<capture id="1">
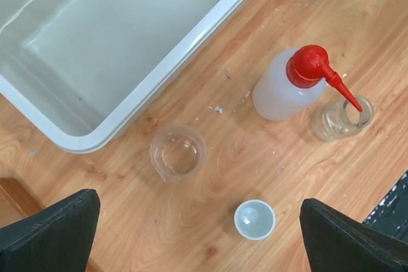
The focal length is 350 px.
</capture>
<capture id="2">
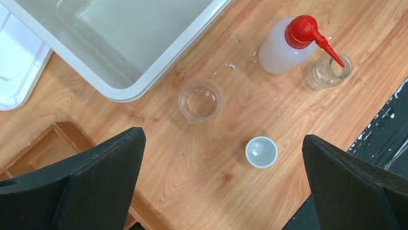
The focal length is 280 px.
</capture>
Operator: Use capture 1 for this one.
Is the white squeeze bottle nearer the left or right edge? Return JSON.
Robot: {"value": "right"}
